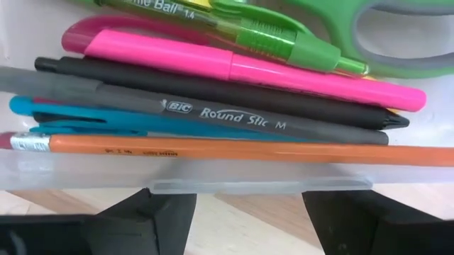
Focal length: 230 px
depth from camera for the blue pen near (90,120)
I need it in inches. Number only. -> 3.0
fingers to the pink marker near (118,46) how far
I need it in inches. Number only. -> 2.9
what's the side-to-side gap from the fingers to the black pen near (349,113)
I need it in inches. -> right by 1.3
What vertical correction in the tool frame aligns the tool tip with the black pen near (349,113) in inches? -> up by 1.3
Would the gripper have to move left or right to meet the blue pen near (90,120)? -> left
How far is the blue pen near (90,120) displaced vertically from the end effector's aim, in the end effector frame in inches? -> up by 1.2
